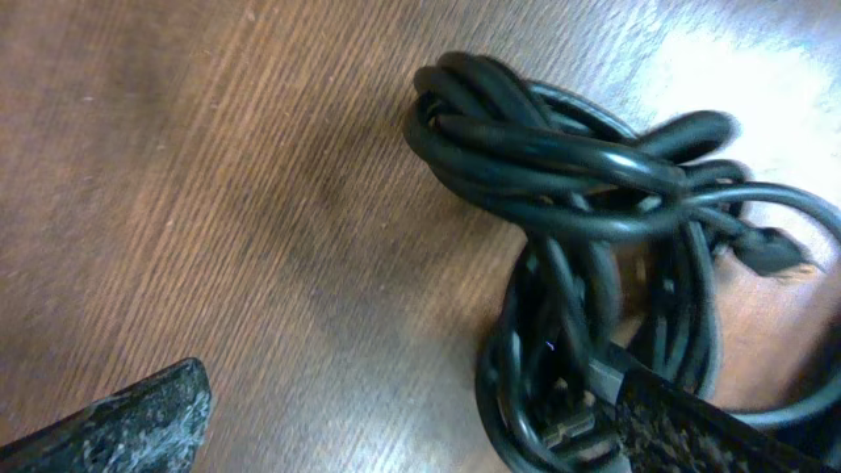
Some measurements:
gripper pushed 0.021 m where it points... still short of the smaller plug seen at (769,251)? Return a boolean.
True
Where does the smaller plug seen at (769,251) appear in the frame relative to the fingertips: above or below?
Above
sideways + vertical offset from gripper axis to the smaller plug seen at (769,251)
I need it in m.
0.115 to the right / 0.007 up
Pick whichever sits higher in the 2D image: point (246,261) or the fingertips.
Point (246,261)
